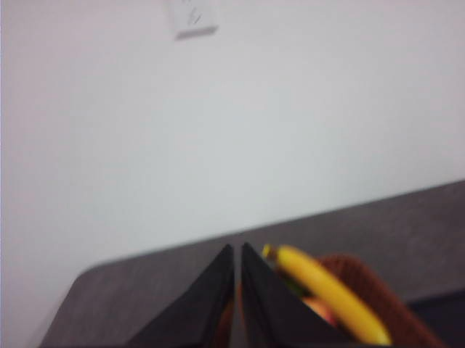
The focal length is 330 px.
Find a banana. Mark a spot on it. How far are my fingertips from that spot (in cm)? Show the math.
Where the fingertips would meet: at (240, 253), depth ≈ 12.3 cm
Banana: at (327, 294), depth ≈ 45.1 cm
Ahead = object depth − fingertip depth = 45.1 − 12.3 = 32.8 cm
Right of the fingertips ≈ 12.1 cm
Down from the fingertips ≈ 13.5 cm
Total distance = √(ahead² + right² + down²) = √(32.8² + 12.1² + 13.5²) = 37.5 cm
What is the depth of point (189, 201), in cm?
75.9
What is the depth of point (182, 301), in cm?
8.3
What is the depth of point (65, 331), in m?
0.57
